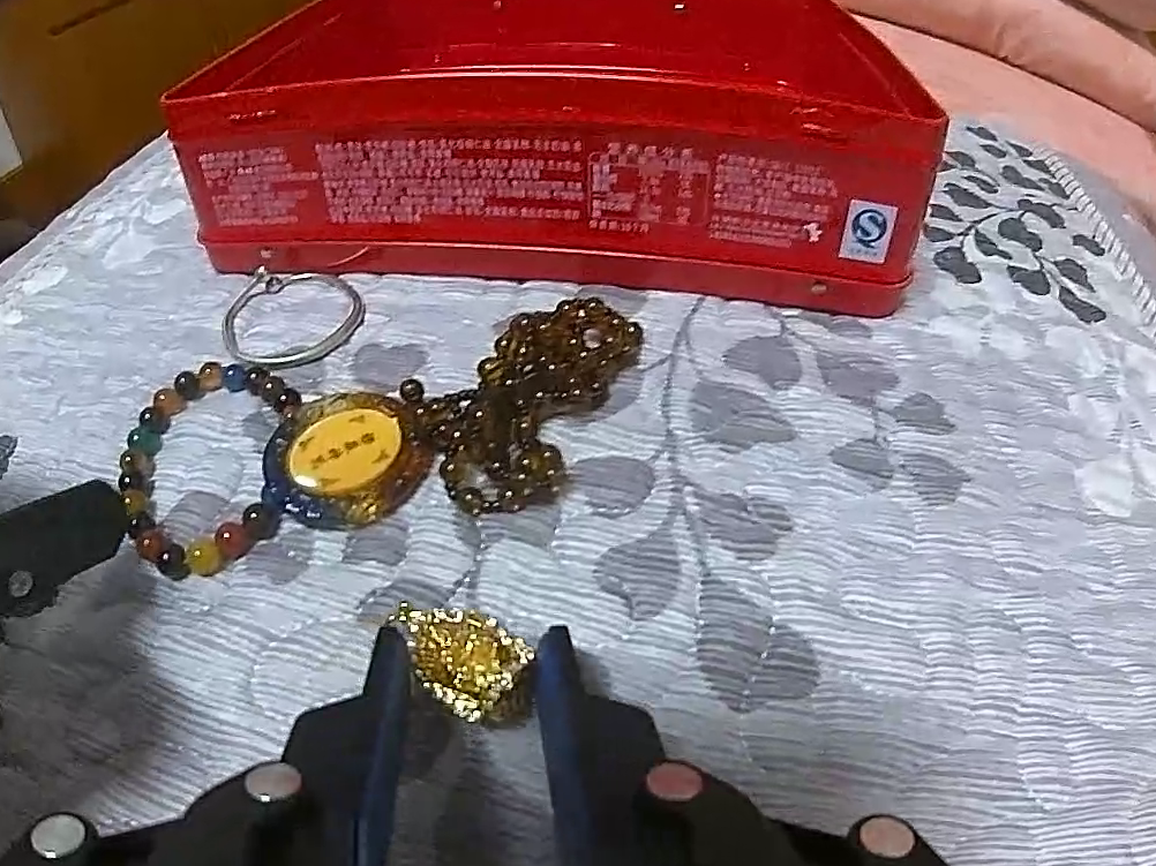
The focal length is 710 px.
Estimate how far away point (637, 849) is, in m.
0.070
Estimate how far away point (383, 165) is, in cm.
19.5
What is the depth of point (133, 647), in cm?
14.3
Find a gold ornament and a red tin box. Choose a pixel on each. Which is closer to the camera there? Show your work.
Gold ornament: pixel (467, 661), depth ≈ 12.5 cm
Red tin box: pixel (640, 125), depth ≈ 16.8 cm
Compare the depths: 12.5 < 16.8
Closer: gold ornament
